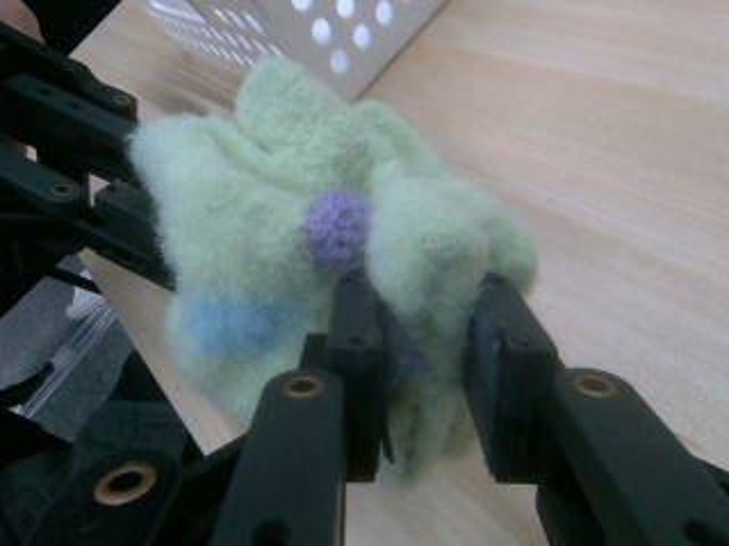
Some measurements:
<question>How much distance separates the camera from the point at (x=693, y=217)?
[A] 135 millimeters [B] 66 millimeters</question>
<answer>A</answer>
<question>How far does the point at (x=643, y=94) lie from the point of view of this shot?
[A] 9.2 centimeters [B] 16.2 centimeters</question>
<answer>B</answer>
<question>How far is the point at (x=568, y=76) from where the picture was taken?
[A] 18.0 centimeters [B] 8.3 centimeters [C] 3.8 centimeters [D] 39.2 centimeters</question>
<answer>A</answer>
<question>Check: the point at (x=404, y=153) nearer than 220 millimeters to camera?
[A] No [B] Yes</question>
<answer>B</answer>
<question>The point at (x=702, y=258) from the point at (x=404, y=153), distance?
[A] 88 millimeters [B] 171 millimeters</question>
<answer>A</answer>
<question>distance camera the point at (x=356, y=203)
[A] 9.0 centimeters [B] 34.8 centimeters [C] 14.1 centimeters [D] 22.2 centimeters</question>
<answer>A</answer>
